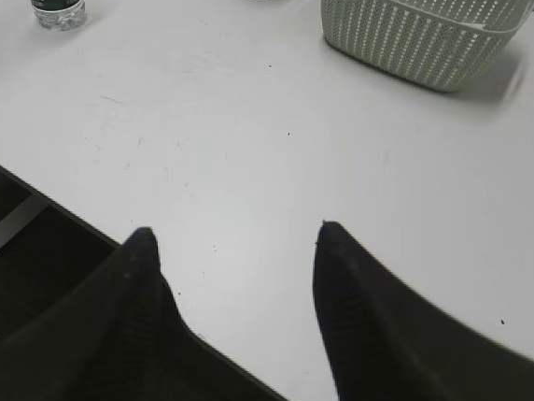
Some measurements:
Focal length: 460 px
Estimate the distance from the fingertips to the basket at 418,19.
~15.3 inches.
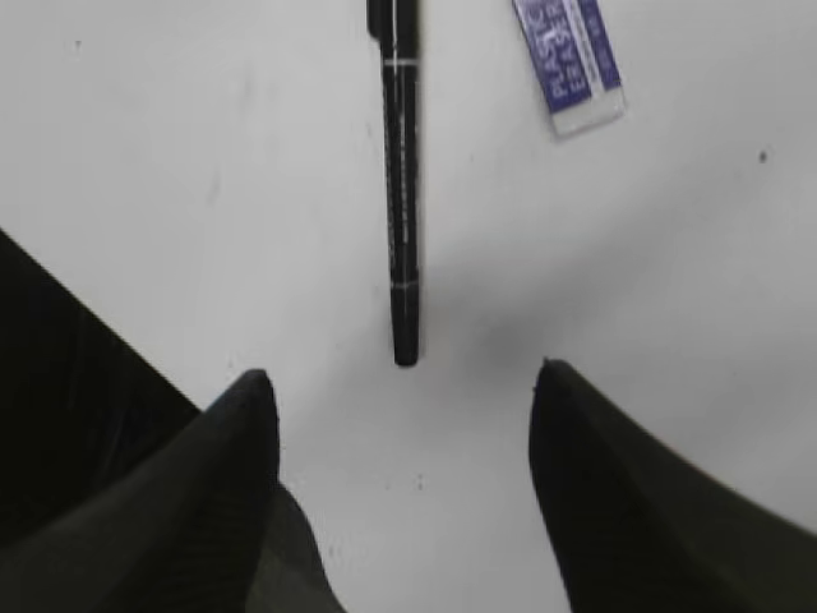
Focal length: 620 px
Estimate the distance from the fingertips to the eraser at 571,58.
~4.0 inches.
